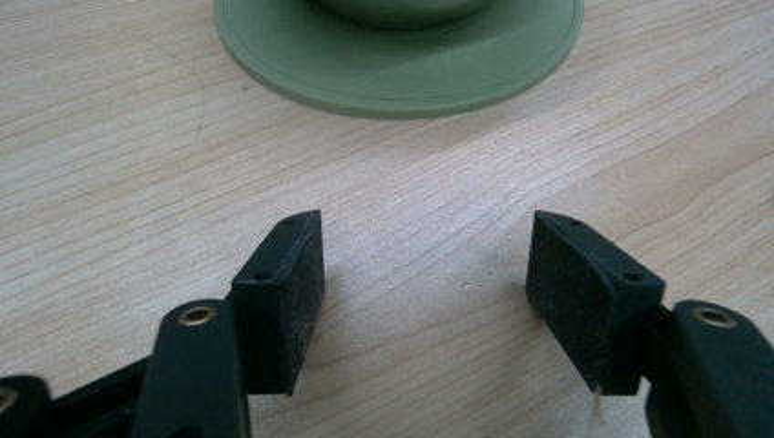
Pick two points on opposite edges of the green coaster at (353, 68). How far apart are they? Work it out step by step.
Physical size ≈ 12.6 cm
Edges: (236, 59), (563, 59)
Size in pixels = 563 − 236 = 327 px
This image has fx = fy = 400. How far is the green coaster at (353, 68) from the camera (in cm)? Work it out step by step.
Distance = focal length × physical size ÷ size in pixels = 400 × 12.6 ÷ 327 = 15.4 cm
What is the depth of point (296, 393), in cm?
9.6
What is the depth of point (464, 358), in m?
0.099
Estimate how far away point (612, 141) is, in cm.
13.5
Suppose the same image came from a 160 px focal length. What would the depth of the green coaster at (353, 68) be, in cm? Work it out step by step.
Distance = focal length × physical size ÷ size in pixels = 160 × 12.6 ÷ 327 = 6.2 cm
